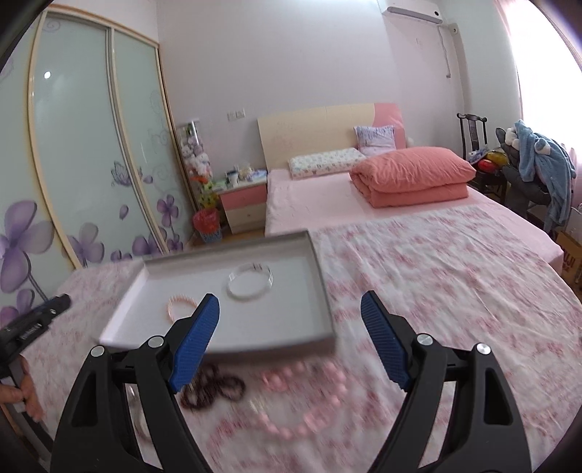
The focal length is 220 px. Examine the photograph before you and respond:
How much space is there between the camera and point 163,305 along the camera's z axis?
0.296 m

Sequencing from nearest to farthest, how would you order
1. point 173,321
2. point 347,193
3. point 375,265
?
point 173,321
point 375,265
point 347,193

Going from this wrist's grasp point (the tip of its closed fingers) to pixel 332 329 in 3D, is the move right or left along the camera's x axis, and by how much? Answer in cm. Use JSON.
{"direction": "right", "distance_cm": 3.8}

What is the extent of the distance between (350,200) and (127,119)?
1705mm

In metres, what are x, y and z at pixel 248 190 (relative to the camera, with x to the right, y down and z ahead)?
(-0.367, -0.400, 1.933)

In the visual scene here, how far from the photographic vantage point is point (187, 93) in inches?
69.30

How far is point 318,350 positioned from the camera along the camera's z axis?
0.189m

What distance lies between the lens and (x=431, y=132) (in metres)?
2.051

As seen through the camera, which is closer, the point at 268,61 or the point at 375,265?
the point at 375,265

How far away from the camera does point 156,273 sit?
37.0 cm

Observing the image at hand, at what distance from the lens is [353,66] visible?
5.647 ft

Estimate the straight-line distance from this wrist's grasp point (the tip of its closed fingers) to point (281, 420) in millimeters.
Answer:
122

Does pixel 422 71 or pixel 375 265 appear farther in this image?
pixel 422 71

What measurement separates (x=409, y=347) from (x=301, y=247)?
0.296 m

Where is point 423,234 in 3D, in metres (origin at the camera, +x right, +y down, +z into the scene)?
(0.232, -0.003, 0.342)

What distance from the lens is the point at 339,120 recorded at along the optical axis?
194.4 cm

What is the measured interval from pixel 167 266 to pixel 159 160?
175.0cm

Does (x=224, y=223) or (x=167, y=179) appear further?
(x=224, y=223)

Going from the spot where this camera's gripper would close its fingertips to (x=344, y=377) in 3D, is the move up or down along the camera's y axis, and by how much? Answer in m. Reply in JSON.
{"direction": "down", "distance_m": 0.092}

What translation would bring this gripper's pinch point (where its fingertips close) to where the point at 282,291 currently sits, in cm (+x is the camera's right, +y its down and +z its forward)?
(-1.1, 3.7, 16.2)

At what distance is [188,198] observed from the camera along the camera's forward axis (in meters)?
2.178

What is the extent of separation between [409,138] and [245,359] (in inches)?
100.70

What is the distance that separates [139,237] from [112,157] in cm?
60.6

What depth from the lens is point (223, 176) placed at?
2220 mm

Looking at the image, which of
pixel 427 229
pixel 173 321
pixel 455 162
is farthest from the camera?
pixel 455 162

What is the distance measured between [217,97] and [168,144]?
0.662 metres

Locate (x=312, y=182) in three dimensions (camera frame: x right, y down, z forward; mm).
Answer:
(163, -396, 1634)
